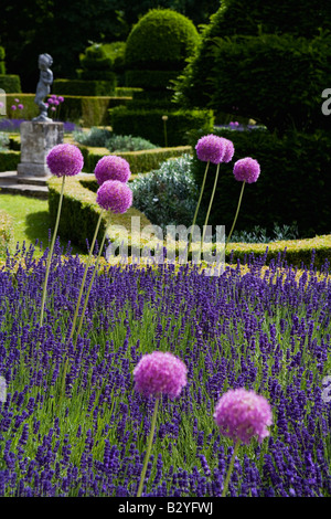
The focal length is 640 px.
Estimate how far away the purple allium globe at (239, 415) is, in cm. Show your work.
Edges: (213, 415), (272, 415)
Physical size ≈ 16.3 cm
Size in pixels = 272 - 213 = 59 px
Depth = focal length * physical size / size in pixels = 640 * 16.3 / 59 = 176.8 cm
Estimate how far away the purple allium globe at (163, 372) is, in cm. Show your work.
Edges: (133, 375), (187, 375)
Physical size ≈ 16.3 cm
Size in pixels = 187 - 133 = 54 px
Depth = focal length * physical size / size in pixels = 640 * 16.3 / 54 = 193.2 cm
